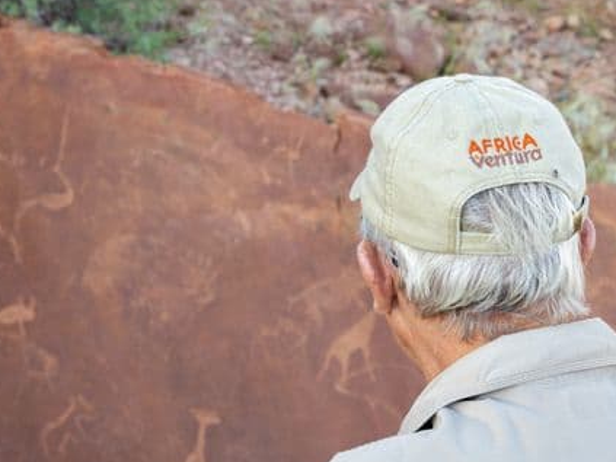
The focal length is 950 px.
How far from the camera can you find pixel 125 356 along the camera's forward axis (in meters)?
2.31

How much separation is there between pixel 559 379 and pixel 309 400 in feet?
4.32

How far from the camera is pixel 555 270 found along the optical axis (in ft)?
3.86

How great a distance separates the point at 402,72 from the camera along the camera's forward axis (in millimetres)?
3970

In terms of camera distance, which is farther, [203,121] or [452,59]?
[452,59]

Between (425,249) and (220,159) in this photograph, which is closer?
(425,249)

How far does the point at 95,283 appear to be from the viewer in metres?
2.36

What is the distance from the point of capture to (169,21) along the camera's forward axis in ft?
12.3

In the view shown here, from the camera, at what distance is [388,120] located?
125 cm

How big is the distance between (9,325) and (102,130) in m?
0.58

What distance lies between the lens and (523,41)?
14.6ft

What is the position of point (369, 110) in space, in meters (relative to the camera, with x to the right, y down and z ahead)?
(0.23, -0.46, 3.60)

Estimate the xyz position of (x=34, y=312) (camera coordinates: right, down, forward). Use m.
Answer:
(-0.67, 0.20, 2.30)

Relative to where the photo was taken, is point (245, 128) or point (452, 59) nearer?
point (245, 128)

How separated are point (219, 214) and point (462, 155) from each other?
1434 mm

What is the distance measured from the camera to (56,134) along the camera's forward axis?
2488 millimetres

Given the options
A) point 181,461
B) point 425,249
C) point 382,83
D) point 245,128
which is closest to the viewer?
point 425,249

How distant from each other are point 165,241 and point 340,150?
0.59m

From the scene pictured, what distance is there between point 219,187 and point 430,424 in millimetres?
1485

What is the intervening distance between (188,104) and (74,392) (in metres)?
0.86

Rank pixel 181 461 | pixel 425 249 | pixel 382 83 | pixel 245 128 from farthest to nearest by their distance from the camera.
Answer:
pixel 382 83 → pixel 245 128 → pixel 181 461 → pixel 425 249

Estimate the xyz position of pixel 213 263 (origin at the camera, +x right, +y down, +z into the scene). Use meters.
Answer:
(-0.25, 0.08, 2.47)

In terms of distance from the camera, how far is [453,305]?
3.93 feet
